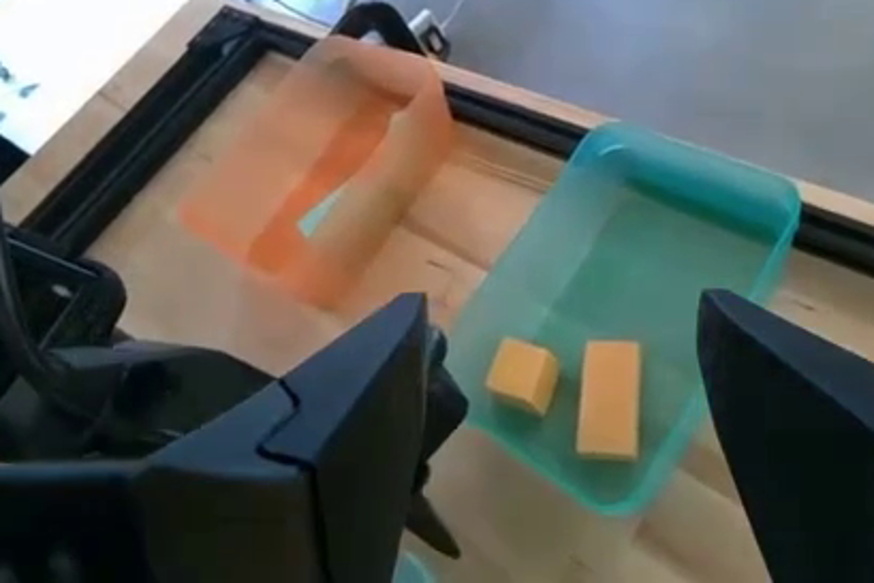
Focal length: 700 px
The way the teal bin at (665, 221) must go, vertically in the frame, to land at the orange block at (612, 361) is down.
With respect to the teal bin at (665, 221), the fingertips show up on the left side of the frame.
To line the orange block at (612, 361) up with the gripper, the robot's other arm would have to move it in this image to the left.
